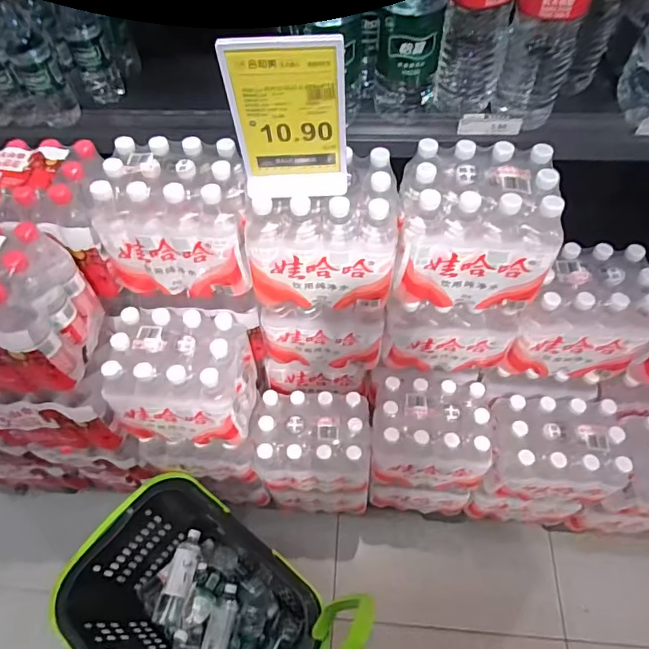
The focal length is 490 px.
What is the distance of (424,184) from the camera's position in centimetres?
76.5

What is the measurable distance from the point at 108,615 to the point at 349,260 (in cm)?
100.9

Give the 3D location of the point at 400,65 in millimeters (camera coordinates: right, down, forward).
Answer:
(118, -403, 763)

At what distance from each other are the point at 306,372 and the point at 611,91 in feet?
2.703

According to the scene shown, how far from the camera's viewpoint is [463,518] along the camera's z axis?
4.578 ft

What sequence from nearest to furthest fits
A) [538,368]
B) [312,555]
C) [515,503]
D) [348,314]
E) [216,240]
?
[216,240] < [348,314] < [538,368] < [515,503] < [312,555]

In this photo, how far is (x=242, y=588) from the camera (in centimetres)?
129.0

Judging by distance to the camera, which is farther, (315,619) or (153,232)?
(315,619)

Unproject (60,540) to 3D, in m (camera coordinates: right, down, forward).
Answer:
(-0.934, 0.765, 1.730)

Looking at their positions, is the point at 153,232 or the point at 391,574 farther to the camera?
the point at 391,574

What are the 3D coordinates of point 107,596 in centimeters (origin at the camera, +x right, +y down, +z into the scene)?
(-50.3, 63.1, 113.4)

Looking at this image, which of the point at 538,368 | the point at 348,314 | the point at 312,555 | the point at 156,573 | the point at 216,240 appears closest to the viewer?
the point at 216,240

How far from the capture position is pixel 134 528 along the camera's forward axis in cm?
115.1

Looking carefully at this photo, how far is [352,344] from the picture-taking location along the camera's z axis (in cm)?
100.9

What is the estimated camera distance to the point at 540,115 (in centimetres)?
83.3

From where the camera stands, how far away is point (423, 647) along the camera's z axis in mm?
1273

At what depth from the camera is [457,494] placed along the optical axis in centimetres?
120.1

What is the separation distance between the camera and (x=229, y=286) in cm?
90.2

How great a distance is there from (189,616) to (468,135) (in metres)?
1.246

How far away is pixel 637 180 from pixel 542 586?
112.5 centimetres

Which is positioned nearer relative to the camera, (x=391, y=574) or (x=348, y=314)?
(x=348, y=314)

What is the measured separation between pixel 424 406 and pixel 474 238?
0.411 m

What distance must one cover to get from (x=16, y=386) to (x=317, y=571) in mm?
969
